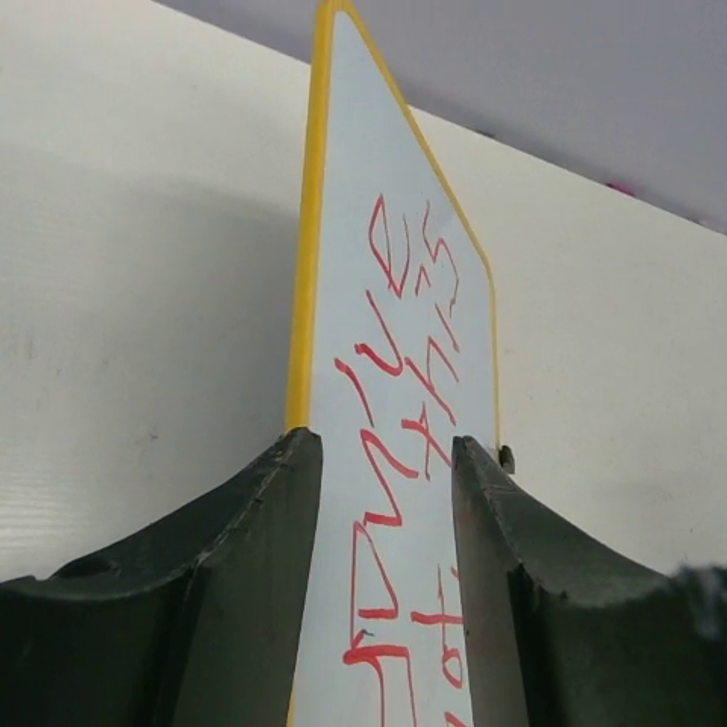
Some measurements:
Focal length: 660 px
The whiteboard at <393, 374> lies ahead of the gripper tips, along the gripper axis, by 4in.
